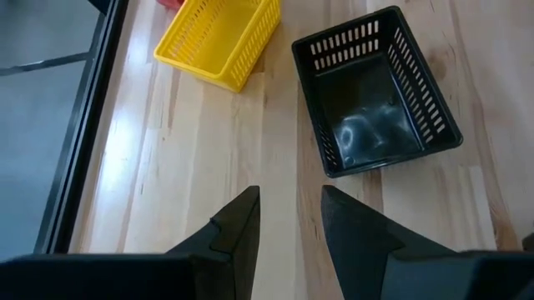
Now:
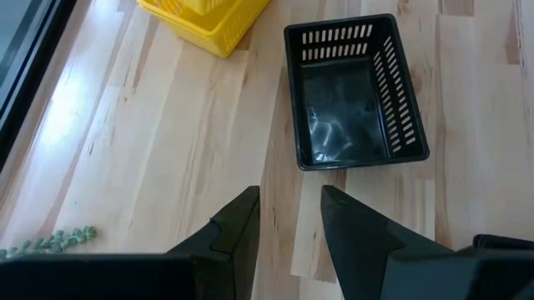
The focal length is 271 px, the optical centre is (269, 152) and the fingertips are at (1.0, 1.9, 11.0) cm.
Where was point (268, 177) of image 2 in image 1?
[302, 191]
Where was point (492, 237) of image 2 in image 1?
out of view
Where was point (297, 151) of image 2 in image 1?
[322, 160]
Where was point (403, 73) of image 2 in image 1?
[418, 61]
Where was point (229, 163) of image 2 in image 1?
[264, 183]
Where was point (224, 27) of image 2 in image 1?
[229, 66]
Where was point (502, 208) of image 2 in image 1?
out of view
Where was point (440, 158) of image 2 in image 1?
[482, 140]
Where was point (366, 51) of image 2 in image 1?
[379, 46]
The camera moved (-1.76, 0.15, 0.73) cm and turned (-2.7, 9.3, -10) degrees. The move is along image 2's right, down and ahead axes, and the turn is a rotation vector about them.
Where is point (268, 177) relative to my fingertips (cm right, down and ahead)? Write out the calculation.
Same point in image 1: (302, 191)
Lens distortion: small
With the camera's turn undone = (302, 191) rotated by (2.7, -9.3, 10) degrees = (252, 179)
Parallax in x = 252 - 268 = -16 px
Pixels from centre = 252 - 269 = -17 px
Depth = (focal length · move right - pixels from centre · move ahead) / parallax = (271 · (-1.76) - (-17) · 0.73) / (-16) = (-476.96 - (-12.41)) / (-16) = -464.55 / (-16) = 29.0 cm
Right of the camera = (x - centre x) · depth / focal length = (268 - 269) · 29.0 / 271 = -0.1 cm
Down from the camera = (y - centre y) · depth / focal length = (177 - 152) · 29.0 / 271 = 2.7 cm
Offset = (right, down, depth) - fingertips = (-0.1, 2.7, 29.0) - (1.0, 1.9, 11.0) = (-1.1, 0.8, 18.0) cm
Between the fingers? no
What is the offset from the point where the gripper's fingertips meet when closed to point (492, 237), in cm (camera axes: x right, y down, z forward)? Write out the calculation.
Same point in image 1: out of view, so can't triangulate
Depth ≈ 24.7 cm
Right of the camera ≈ 20.7 cm
Down from the camera ≈ 7.8 cm
Offset = (right, down, depth) - fingertips = (20.7, 7.8, 24.7) - (1.0, 1.9, 11.0) = (19.7, 5.9, 13.7) cm
Between the fingers? no
